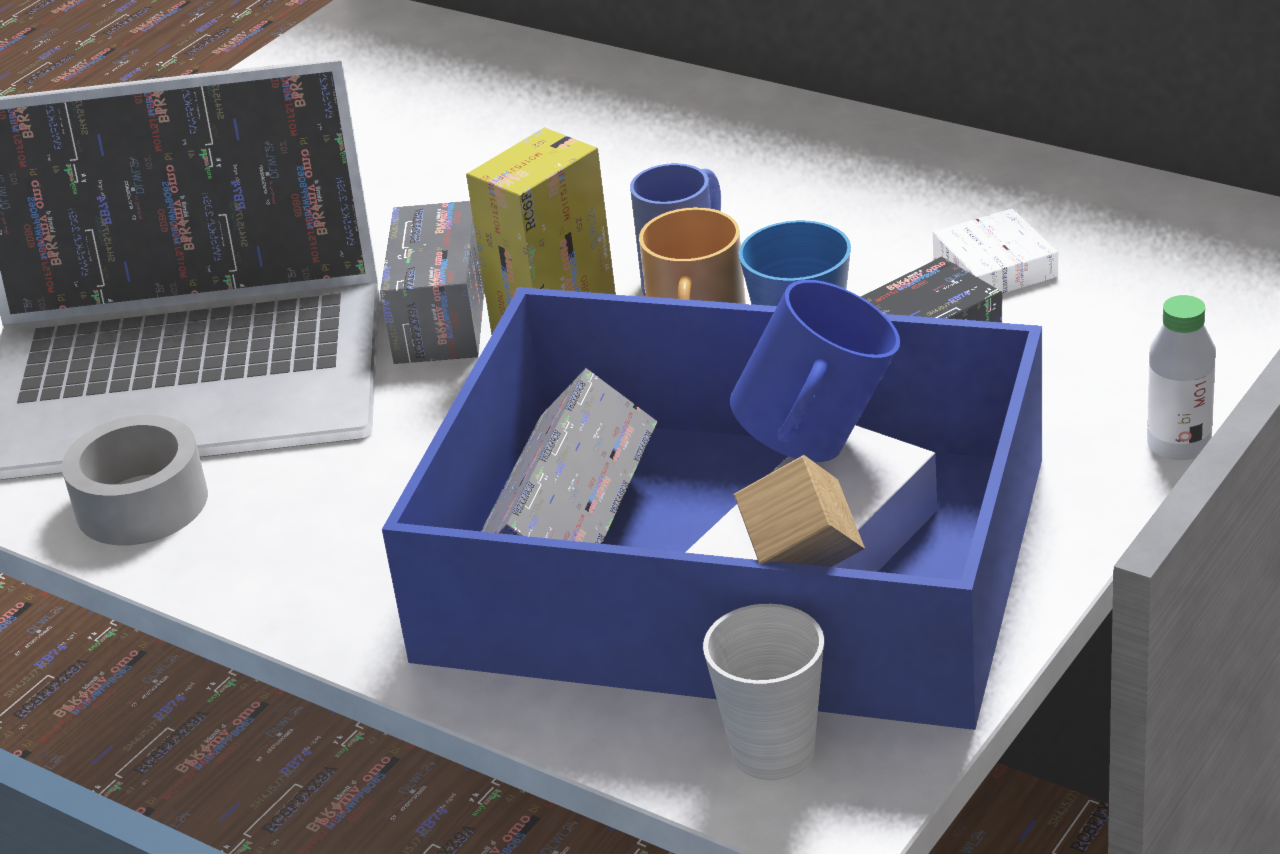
Relative to the camera, the cube located at 799,516 sits at a depth of 1.60 metres.
Relative to the camera, the surface at 26,205 sits at a depth of 2.10 metres.
Relative to the camera, the surface at 242,258 sits at a depth of 2.12 metres.
Relative to the camera, the box located at 574,466 sits at a depth of 1.78 metres.
Relative to the camera, the surface at 855,274 sits at a depth of 2.10 metres.
Relative to the camera, the surface at 546,209 sits at a depth of 1.96 metres.
In camera coordinates, the surface at 364,419 has a depth of 1.97 metres.
Relative to the camera, the surface at 30,620 sits at a depth of 3.10 metres.
